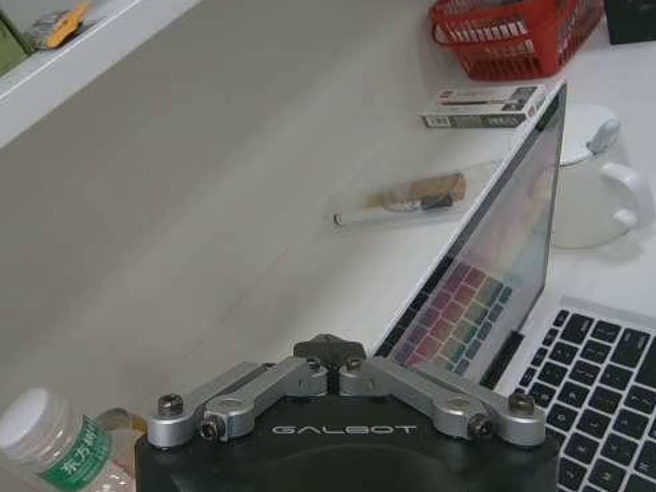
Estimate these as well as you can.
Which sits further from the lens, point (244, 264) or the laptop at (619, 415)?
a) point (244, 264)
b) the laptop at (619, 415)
a
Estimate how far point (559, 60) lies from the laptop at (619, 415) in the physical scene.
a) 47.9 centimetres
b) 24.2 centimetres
a
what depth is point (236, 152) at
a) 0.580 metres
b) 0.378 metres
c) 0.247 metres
a
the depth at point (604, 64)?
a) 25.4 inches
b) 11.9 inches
a
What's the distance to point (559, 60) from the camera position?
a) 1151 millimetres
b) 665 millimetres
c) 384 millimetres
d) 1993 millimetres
b
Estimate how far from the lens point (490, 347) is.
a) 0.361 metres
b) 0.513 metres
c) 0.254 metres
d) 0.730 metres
a
